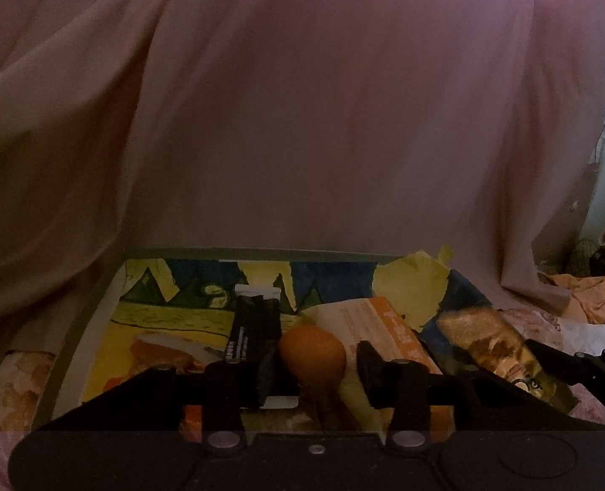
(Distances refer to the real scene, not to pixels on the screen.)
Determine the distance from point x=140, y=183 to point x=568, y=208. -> roughly 81.8 centimeters
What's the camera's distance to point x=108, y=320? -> About 22.1 centimeters from the camera.
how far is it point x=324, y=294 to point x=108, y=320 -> About 20.6 centimeters apart.
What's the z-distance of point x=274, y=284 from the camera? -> Approximately 30.8 centimeters.
